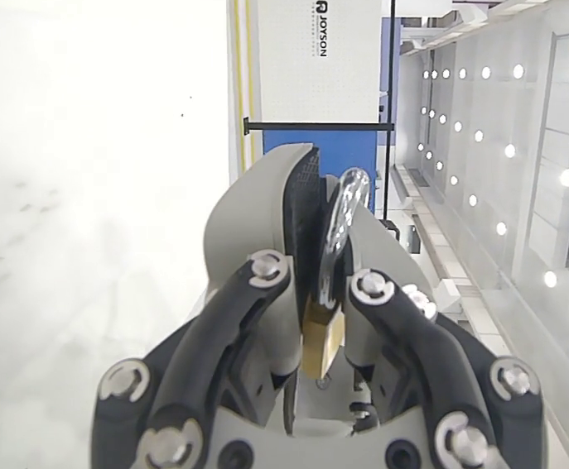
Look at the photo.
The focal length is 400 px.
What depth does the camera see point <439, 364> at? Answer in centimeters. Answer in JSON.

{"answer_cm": 7.4}

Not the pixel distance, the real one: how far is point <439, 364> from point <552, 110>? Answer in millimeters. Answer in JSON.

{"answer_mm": 6082}

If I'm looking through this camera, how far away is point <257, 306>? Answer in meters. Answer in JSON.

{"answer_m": 0.090}

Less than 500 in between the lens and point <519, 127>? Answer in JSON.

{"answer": true}

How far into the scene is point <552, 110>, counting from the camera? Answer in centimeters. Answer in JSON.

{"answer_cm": 472.7}

